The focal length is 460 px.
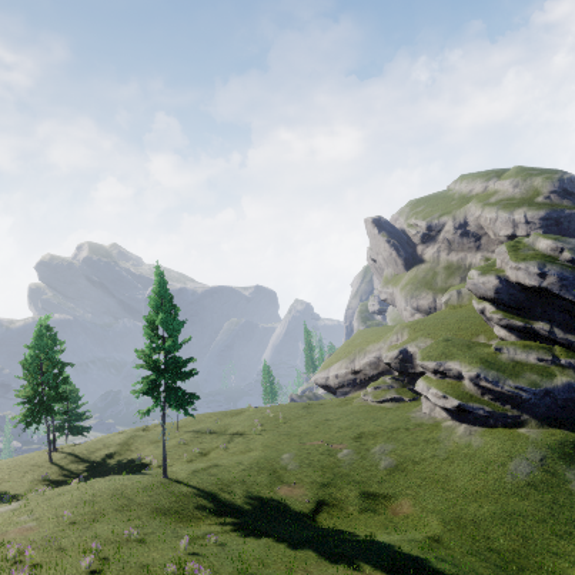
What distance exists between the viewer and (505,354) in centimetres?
4128

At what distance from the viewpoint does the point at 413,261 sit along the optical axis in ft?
257

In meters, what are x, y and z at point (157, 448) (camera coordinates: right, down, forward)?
(-12.40, 15.23, 45.82)

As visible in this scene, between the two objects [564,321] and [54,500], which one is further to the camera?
[564,321]

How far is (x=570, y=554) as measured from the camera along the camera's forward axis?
26.4m

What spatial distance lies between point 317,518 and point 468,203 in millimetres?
58887

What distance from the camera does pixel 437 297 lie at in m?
69.0

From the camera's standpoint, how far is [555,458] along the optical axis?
109 ft

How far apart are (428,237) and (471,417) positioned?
140 ft

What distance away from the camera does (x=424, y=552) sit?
2550 centimetres

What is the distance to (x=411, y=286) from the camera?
241ft

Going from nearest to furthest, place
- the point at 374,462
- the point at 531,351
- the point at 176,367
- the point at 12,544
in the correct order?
the point at 12,544, the point at 176,367, the point at 374,462, the point at 531,351

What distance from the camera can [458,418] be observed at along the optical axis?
4044 cm

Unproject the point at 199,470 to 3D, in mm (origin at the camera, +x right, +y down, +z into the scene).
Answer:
(-6632, 13610, 36224)

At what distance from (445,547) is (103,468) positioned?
96.5 ft

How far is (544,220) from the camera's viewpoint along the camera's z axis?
5953 cm

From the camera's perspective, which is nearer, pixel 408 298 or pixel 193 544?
pixel 193 544

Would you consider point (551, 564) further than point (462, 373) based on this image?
No

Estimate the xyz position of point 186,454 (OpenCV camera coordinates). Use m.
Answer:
(-8.72, 14.25, 41.40)

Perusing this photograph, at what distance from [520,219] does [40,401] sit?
200 feet

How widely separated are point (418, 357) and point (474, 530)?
18969 millimetres

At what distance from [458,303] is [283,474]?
34705mm

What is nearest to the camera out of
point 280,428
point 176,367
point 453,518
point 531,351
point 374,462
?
point 453,518
